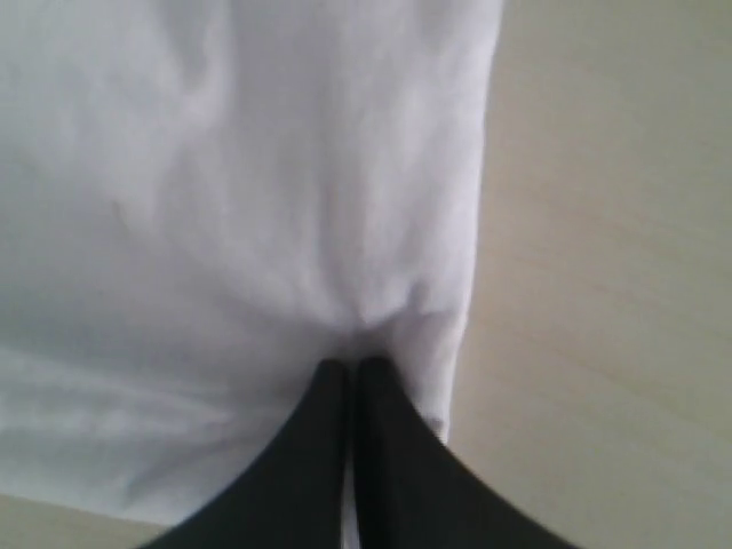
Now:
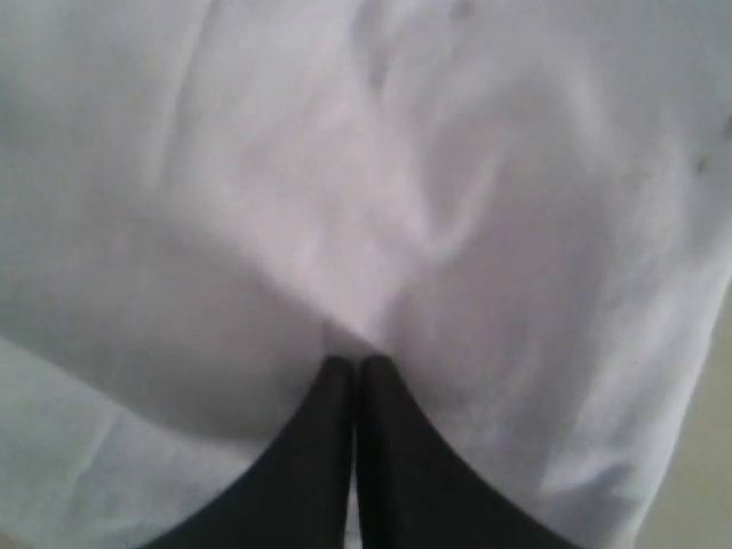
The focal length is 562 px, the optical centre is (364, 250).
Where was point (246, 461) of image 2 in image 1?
[42, 374]
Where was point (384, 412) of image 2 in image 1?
on the gripper
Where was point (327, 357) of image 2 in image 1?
moved
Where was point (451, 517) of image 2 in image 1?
on the gripper
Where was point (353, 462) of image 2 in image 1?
on the gripper
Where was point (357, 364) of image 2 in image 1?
on the gripper
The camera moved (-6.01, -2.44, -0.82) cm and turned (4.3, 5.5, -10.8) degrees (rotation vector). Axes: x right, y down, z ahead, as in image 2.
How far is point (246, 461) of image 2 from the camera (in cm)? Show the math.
In image 1: (42, 374)
Lens distortion: small
Without the rotation = (42, 374) rotated by (-4.3, -5.5, 10.8) degrees = (-64, 355)
Shift in x = -64 - 246 = -310 px
Pixels from centre = -64 - 364 = -428 px
Depth = (focal length * move right - pixels from centre * move ahead) / shift = (562 * (-6.01) - (-428) * (-0.82)) / (-310) = (-3377.62 - 350.96) / (-310) = -3728.58 / (-310) = 12.0 cm
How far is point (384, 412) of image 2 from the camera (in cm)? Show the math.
In image 1: it moves with the camera, so can't triangulate
Depth by eye: about 9.2 cm
